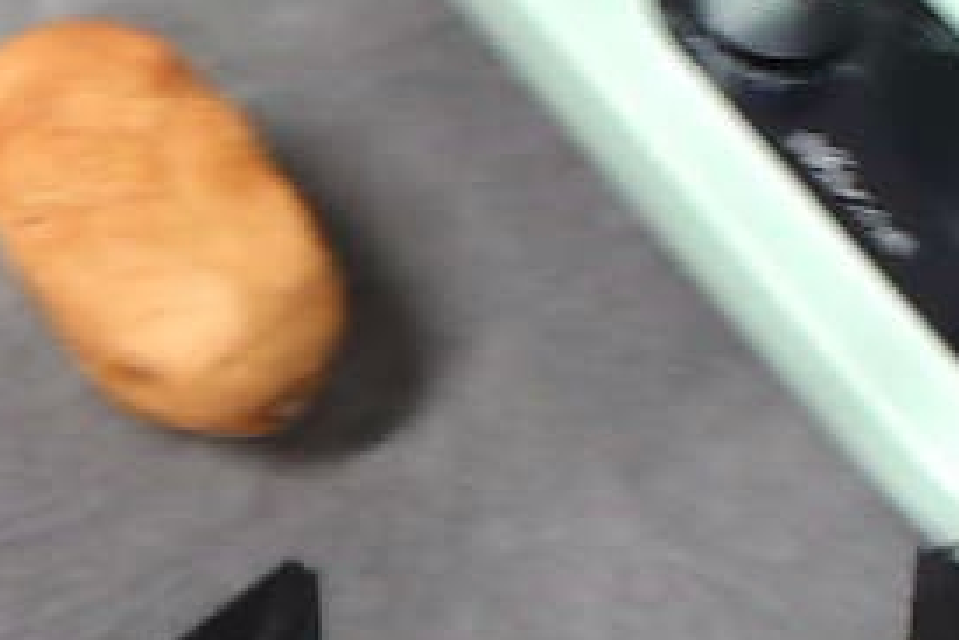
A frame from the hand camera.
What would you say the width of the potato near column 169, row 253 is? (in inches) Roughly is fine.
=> 2 inches.
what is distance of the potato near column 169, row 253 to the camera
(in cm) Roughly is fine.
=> 29 centimeters.
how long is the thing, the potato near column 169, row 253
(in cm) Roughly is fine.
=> 9 centimeters.
